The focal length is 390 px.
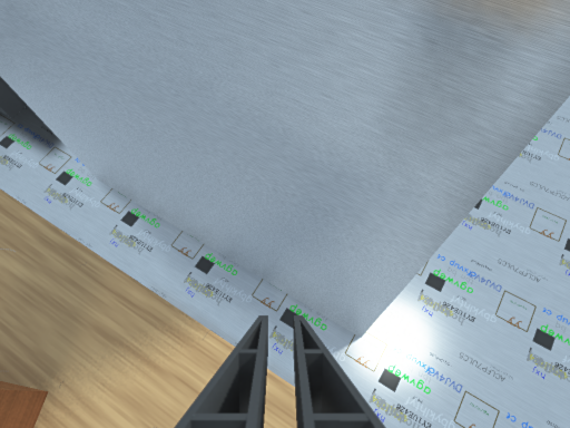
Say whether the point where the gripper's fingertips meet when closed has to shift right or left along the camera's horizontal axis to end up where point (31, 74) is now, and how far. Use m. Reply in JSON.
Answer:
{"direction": "left", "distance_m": 0.536}

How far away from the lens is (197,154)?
0.671 metres

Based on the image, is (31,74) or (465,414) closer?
(31,74)

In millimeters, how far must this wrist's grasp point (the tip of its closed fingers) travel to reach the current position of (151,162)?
799

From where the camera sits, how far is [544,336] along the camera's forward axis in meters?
1.130

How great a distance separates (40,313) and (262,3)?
29.1 centimetres

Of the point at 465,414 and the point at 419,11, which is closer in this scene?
the point at 419,11

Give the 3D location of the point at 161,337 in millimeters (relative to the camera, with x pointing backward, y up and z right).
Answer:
(-267, -84, -84)

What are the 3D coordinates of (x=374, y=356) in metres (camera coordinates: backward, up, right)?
(-1.129, -0.412, 0.260)

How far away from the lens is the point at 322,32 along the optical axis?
307 mm

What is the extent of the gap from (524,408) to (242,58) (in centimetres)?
117.7

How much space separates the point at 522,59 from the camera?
0.239m

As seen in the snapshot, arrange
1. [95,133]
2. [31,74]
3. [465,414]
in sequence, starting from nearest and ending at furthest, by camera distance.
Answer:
[31,74] → [95,133] → [465,414]

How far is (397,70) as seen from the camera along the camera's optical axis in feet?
0.974

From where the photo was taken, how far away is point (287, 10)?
0.308 metres

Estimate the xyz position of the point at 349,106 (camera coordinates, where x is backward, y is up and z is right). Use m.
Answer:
(-0.360, 0.099, 0.059)

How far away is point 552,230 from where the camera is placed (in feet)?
4.164

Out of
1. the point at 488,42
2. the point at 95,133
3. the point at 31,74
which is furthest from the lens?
the point at 95,133

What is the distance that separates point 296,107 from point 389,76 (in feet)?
0.399

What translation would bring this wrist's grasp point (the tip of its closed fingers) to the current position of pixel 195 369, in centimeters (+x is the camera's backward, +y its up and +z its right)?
(-11.8, -6.0, -5.8)

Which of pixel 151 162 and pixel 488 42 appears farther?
pixel 151 162

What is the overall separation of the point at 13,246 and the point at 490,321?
122.0cm

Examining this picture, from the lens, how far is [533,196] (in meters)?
1.325

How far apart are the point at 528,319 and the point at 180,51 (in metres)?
1.207

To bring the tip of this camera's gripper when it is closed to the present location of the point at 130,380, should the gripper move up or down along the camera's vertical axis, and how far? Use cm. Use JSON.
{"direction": "down", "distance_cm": 6.7}

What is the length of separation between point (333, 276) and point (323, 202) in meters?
0.304

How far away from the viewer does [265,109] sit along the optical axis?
44.1 cm
